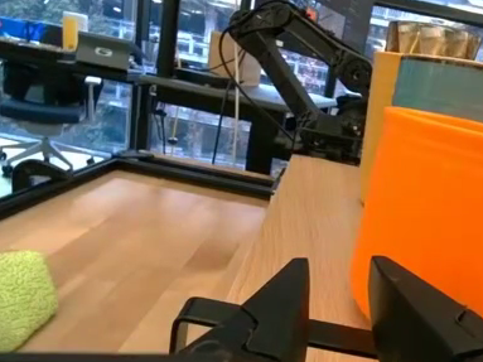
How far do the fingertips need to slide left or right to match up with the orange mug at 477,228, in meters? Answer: 0.054 m right
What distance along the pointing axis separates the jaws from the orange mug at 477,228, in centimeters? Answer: approx. 4.3 cm
